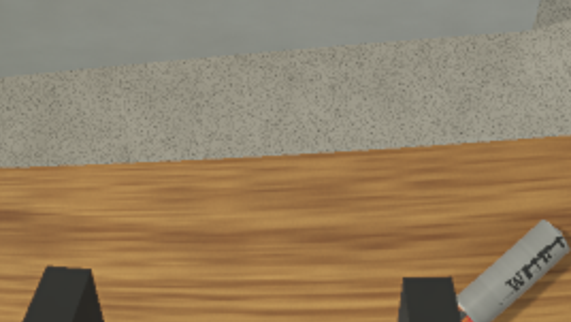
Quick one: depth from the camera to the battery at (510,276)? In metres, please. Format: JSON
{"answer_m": 0.215}
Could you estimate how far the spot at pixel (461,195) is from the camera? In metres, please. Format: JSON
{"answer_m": 0.237}
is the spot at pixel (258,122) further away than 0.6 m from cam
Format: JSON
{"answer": true}
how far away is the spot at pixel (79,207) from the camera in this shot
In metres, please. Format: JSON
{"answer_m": 0.266}
